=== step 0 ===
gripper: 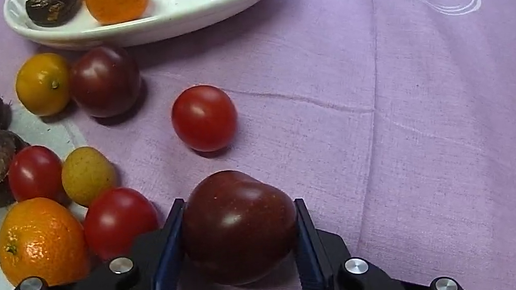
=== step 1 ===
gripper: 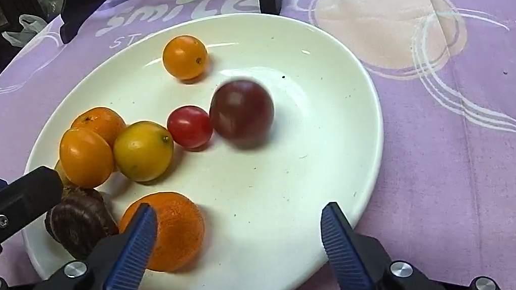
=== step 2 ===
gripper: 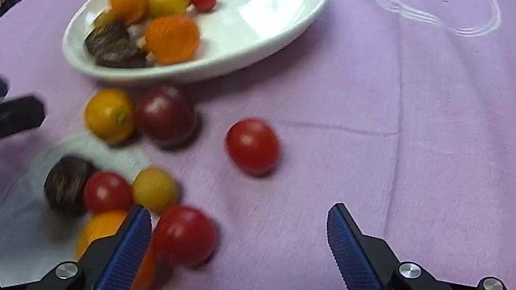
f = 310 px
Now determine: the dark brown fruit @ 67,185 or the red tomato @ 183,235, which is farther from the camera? the dark brown fruit
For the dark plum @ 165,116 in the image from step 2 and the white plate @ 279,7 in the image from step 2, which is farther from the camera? the white plate
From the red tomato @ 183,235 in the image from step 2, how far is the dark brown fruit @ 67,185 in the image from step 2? 8.8 centimeters
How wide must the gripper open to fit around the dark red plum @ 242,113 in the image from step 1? 3.9 centimeters
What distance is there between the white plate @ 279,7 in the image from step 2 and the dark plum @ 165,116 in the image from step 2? 16.3 centimeters
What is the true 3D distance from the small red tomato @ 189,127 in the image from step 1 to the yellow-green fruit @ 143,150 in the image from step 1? 3.4 centimeters
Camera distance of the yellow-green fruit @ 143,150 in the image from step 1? 18.2 centimeters
